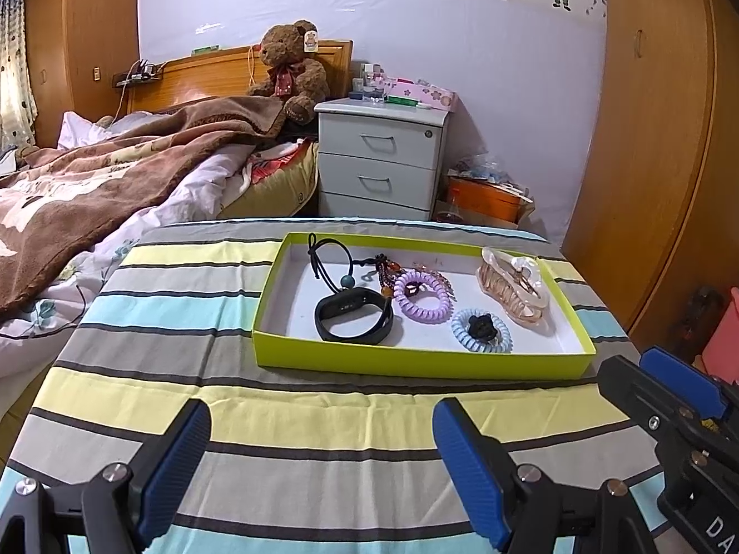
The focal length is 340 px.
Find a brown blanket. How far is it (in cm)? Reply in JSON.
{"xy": [42, 215], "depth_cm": 57.3}
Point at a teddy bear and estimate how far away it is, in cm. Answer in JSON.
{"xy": [296, 80], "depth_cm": 100.0}
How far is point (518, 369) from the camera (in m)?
0.226
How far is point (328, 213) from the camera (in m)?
1.172
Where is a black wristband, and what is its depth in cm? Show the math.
Location: (348, 300)
Endpoints: (314, 313), (393, 317)
Size in the image = sqrt((393 - 314)**2 + (317 - 313)**2) = 79 px
Actual size ~ 6.3 cm
Distance from the camera = focal length * actual size / size in the image = 340 * 6.3 / 79 = 27.1 cm
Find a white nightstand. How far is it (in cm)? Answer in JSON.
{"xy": [379, 152], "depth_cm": 96.9}
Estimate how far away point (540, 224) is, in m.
1.265
